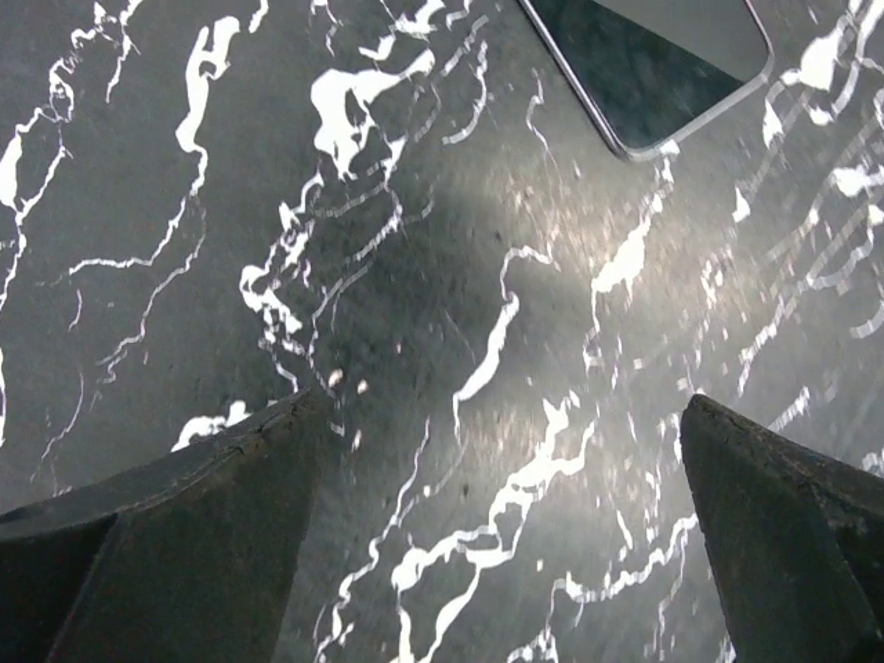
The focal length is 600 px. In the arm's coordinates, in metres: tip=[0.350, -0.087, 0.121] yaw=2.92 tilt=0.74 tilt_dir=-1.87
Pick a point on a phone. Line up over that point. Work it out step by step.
Phone: at (655, 55)
Spot straight below the gripper: (488, 346)
Offset right in the image ≈ 0.064 m
Offset up in the image ≈ 0.113 m
Image right, in the arm's axes = (cos(yaw), sin(yaw)) = (cos(2.92), sin(2.92)) = (-0.976, 0.220)
Image up, in the arm's axes = (-sin(yaw), cos(yaw)) = (-0.220, -0.976)
Move = offset right × image right + offset up × image up = 0.064 × (-0.976, 0.220) + 0.113 × (-0.220, -0.976) = (-0.087, -0.096) m
Target = tip + move = (0.350, -0.087) + (-0.087, -0.096) = (0.263, -0.183) m
Length of the move = √((-0.087)² + (-0.096)²) = 0.130 m
Lined up already (within 0.02 m)? 0.130 ≥ 0.02, so no
